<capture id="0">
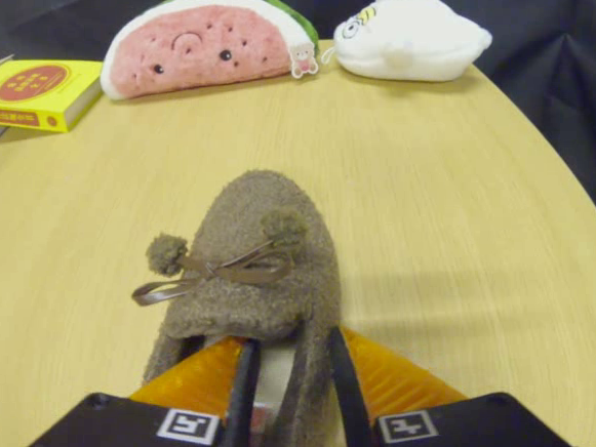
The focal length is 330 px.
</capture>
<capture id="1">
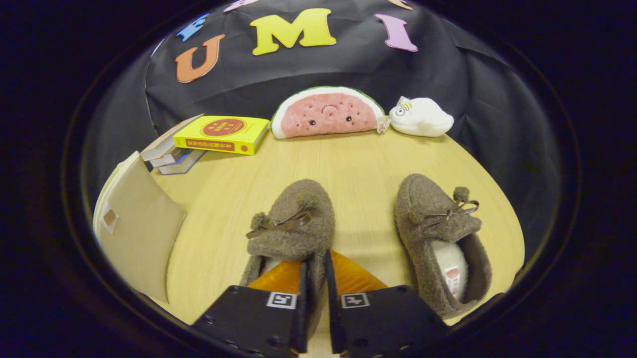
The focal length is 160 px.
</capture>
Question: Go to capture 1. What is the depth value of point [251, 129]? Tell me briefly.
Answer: Roughly 400mm from the viewpoint.

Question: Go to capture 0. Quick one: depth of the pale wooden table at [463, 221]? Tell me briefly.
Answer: 236mm, roughly.

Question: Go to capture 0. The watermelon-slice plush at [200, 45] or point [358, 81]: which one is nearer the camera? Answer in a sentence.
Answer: It's the watermelon-slice plush at [200, 45].

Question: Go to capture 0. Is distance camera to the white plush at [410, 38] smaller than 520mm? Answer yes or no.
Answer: Yes.

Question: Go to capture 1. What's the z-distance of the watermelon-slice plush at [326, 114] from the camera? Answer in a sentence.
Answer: It's roughly 359mm from the lens.

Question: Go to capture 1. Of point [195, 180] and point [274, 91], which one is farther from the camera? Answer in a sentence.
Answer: Point [274, 91] is the more distant one.

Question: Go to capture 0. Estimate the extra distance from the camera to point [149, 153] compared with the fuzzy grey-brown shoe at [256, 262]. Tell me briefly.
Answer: Close to 168mm.

